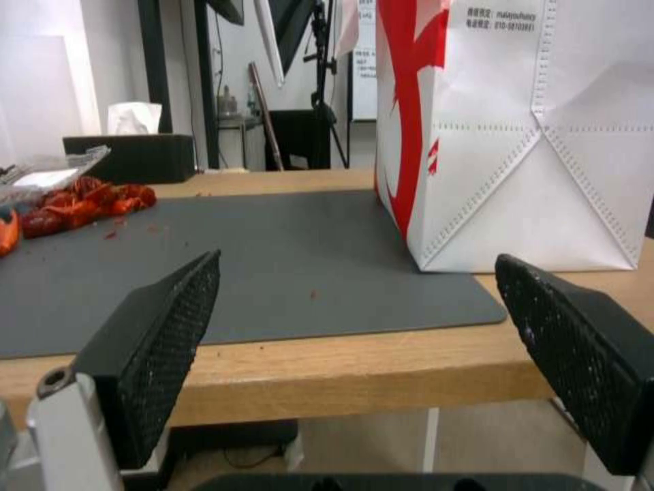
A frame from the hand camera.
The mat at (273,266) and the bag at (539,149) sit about 24cm from each other.
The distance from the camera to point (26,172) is 58cm.
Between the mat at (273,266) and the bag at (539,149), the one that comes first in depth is the bag.
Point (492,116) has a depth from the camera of 26cm.
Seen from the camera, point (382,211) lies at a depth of 46cm.
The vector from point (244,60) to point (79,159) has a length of 229cm.
